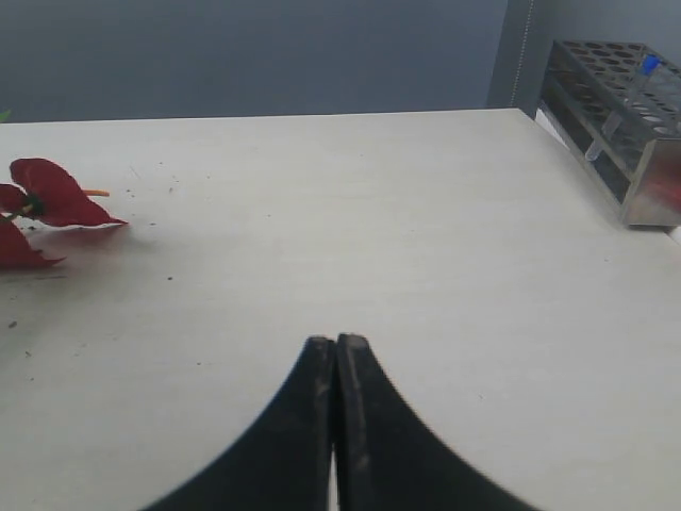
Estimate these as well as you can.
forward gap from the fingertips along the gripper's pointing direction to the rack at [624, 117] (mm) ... 362
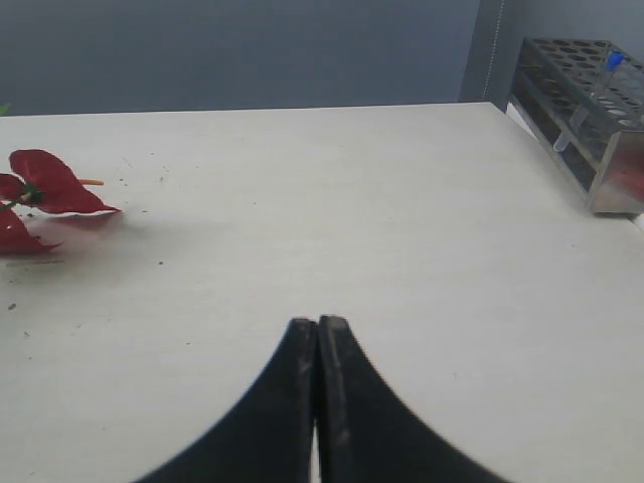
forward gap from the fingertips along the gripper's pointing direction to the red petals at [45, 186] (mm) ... 289
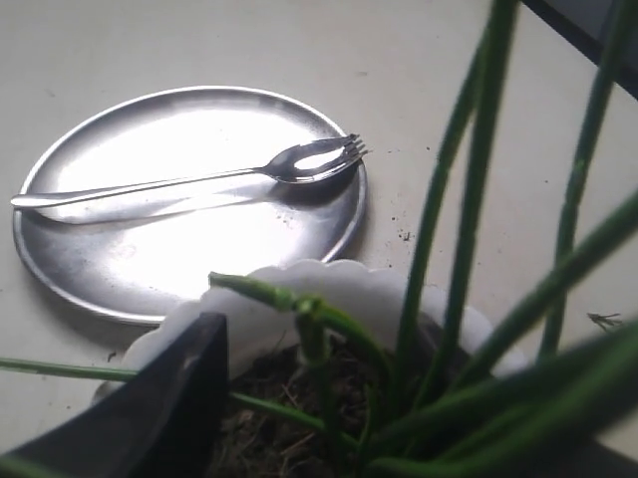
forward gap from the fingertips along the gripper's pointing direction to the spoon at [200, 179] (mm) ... 215
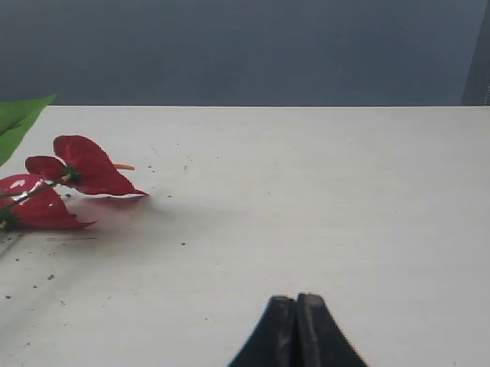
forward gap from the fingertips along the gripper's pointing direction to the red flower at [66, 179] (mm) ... 299
